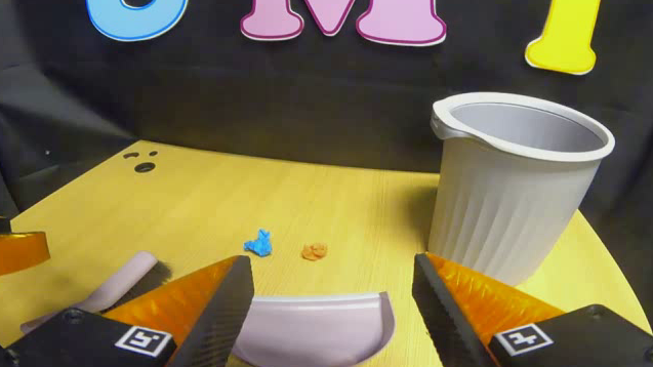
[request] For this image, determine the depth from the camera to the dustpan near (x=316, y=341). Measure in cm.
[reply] ~36.3 cm
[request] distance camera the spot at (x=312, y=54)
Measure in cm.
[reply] ~56.7 cm
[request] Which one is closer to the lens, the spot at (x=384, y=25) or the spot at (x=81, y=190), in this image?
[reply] the spot at (x=384, y=25)
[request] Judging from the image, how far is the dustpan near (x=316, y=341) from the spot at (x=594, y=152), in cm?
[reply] ~38.7 cm
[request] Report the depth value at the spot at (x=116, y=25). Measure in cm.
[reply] ~55.4 cm
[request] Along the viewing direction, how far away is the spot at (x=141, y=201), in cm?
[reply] ~60.6 cm
